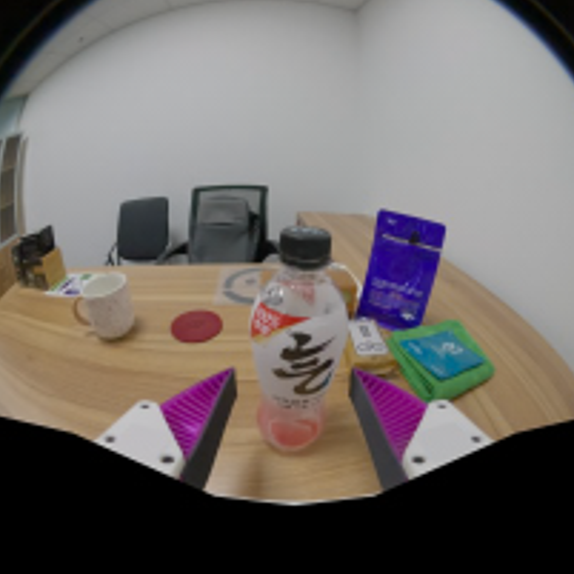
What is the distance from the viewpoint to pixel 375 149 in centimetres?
127.2

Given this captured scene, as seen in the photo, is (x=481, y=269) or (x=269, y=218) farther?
(x=269, y=218)

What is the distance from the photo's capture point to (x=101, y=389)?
0.241m

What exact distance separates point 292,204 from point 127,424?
168.6 cm

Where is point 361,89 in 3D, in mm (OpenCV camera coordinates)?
(512, -1383, 1281)

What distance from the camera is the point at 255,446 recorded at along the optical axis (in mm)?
215

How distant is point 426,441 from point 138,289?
0.573 m

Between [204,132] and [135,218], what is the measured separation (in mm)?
704

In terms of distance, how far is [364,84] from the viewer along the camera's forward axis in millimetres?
1221

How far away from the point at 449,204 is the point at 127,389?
1.080m

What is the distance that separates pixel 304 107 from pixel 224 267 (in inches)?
54.34

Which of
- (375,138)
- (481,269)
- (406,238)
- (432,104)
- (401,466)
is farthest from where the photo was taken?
(375,138)

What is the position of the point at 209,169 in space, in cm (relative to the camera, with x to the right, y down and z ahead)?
(-51.3, -76.4, 146.0)

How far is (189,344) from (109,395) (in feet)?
0.506

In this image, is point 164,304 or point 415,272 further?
point 164,304

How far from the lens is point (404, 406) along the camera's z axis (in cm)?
10.3

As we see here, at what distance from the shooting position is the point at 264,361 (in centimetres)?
15.4

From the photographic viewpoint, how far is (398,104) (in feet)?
3.089

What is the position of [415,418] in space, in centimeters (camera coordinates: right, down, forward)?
(5.8, 6.1, 9.1)

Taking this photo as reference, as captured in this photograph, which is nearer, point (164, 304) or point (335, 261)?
point (164, 304)

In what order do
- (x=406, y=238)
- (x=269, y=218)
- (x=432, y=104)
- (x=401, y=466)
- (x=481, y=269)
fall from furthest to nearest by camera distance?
(x=269, y=218)
(x=432, y=104)
(x=481, y=269)
(x=406, y=238)
(x=401, y=466)

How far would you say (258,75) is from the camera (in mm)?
1195

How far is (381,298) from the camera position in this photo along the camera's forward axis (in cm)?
40.4
